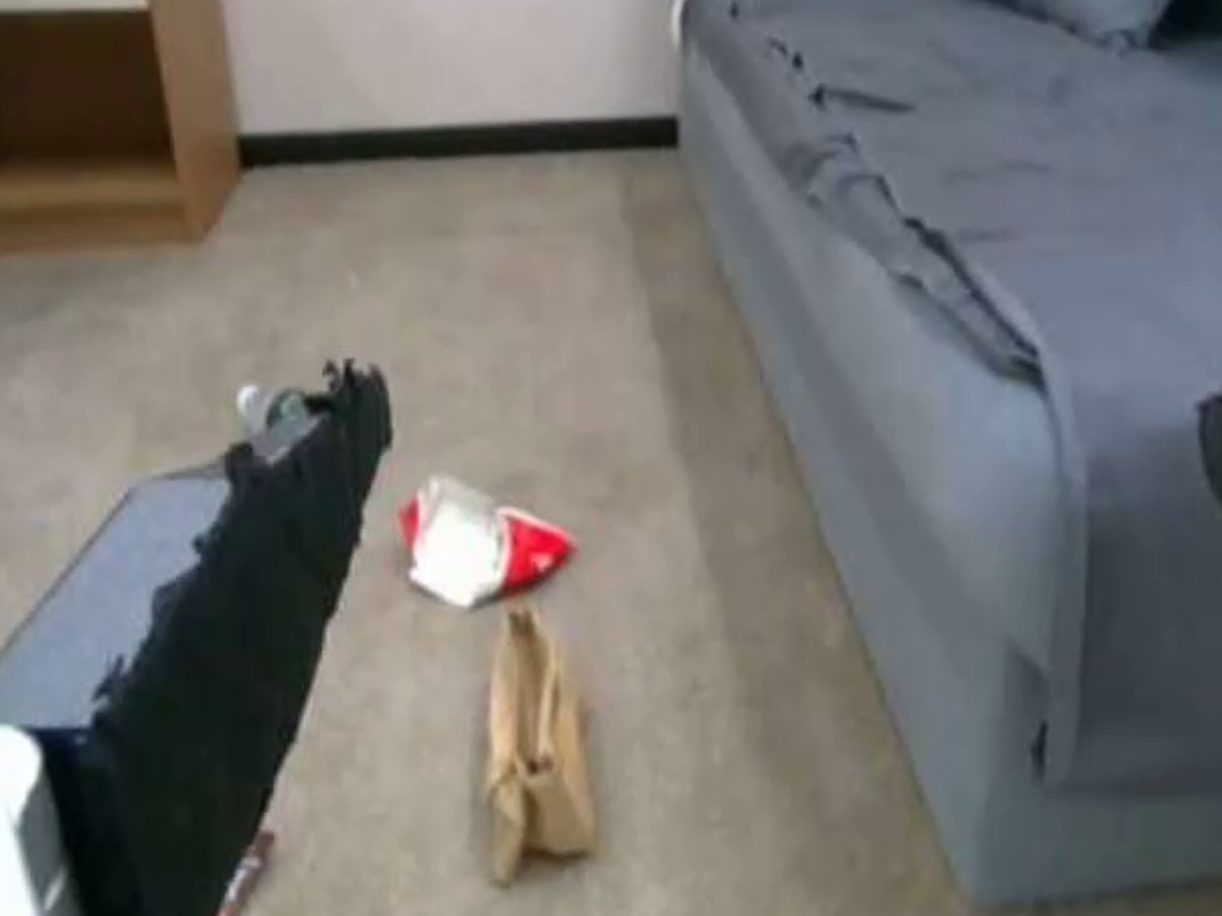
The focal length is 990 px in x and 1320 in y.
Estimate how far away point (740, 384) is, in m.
1.255
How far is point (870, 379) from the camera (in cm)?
71.7
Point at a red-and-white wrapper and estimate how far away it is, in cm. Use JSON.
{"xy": [477, 546], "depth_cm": 92.9}
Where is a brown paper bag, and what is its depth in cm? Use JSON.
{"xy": [536, 748], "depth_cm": 74.0}
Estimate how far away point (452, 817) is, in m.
0.733
